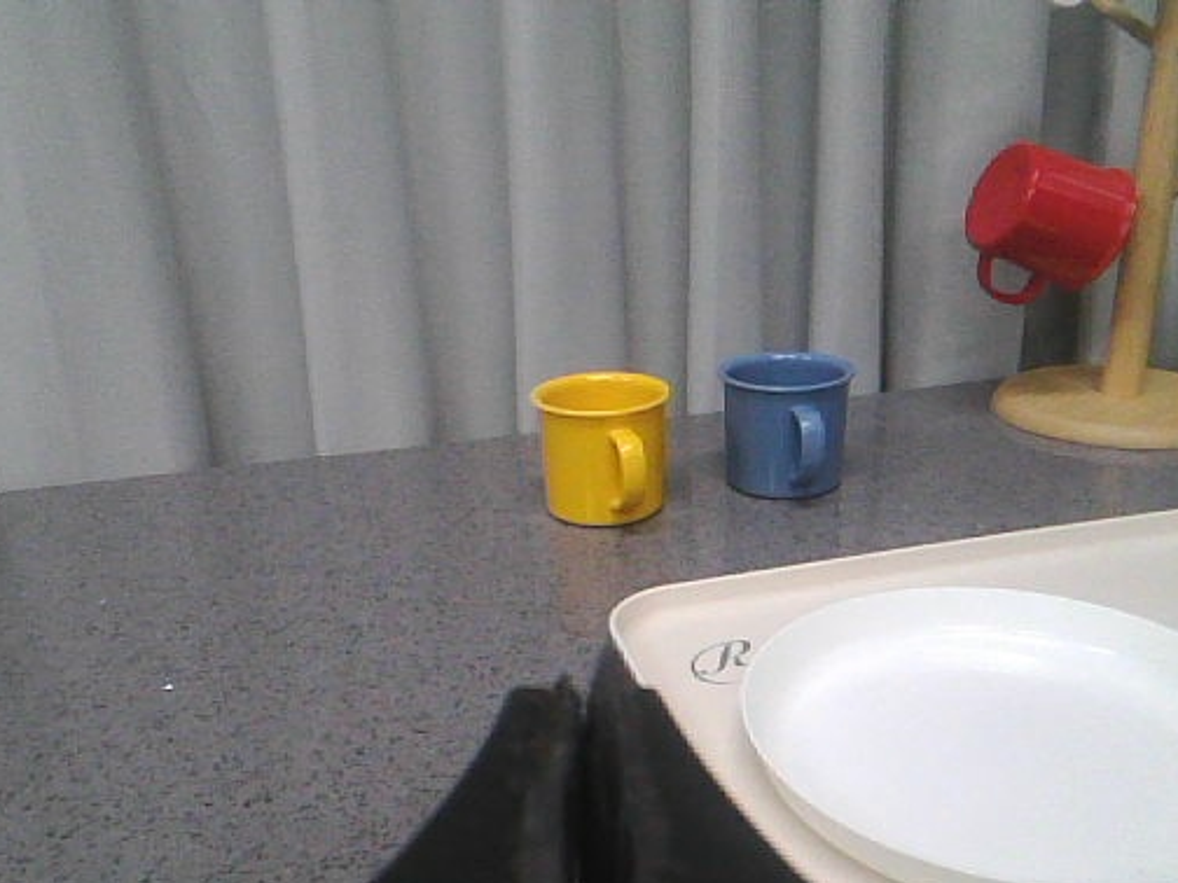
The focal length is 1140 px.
Please give distance of the red mug at (1050, 211) from the wooden mug tree at (1125, 402).
0.153 meters
Width across the red mug, please.
0.098 meters
Work out how far the wooden mug tree is from the camera's viewpoint.
0.759 meters
How far does the red mug lie from the point of view of this shot?
0.683 meters
